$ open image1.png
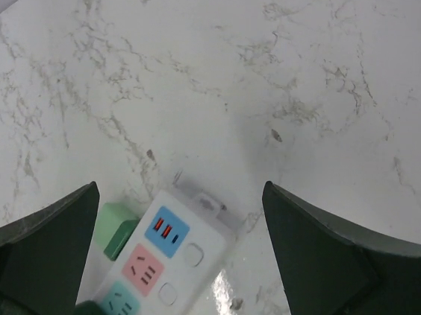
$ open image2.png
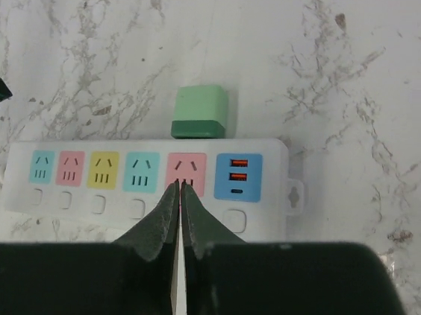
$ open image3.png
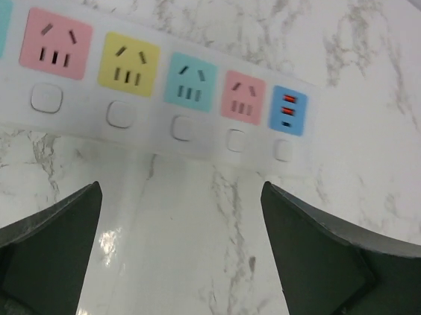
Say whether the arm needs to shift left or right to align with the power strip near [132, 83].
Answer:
left
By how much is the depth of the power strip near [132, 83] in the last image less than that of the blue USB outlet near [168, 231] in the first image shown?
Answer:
7.5 cm
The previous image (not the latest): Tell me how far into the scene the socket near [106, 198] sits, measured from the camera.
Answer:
roughly 25.6 cm
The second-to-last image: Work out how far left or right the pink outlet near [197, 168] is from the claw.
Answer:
1.2 cm to the right
